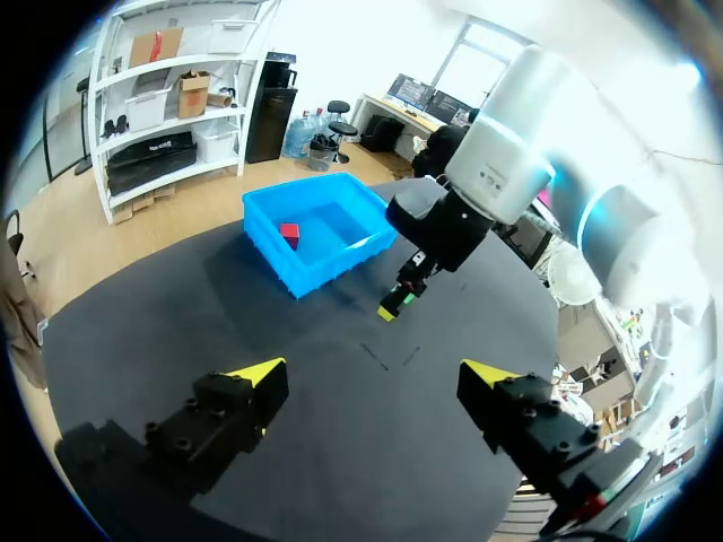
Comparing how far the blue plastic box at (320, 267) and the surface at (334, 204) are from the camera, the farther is the surface at (334, 204).
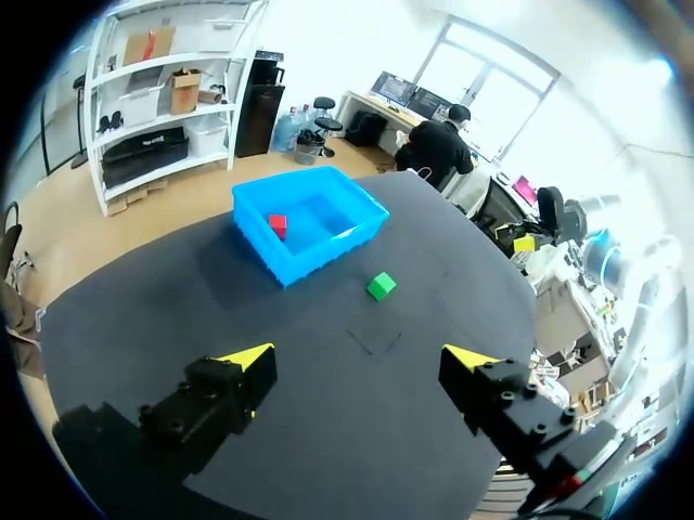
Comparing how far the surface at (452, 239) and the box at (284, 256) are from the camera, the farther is the surface at (452, 239).
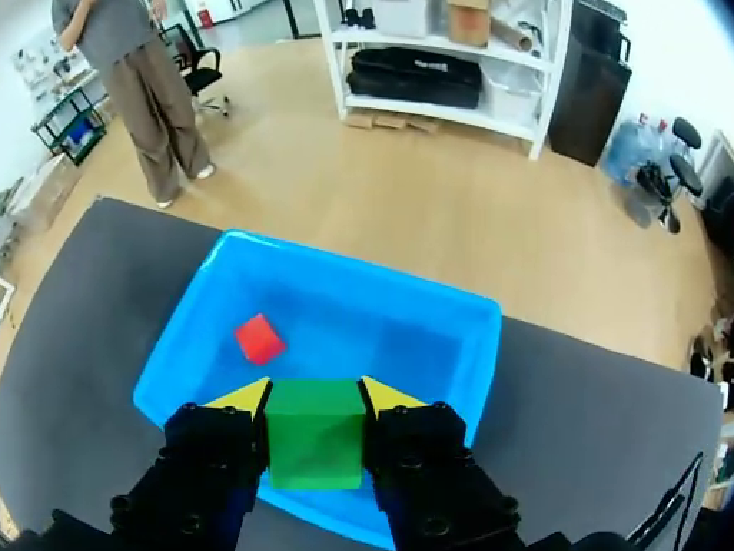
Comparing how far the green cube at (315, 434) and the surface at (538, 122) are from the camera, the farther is the surface at (538, 122).
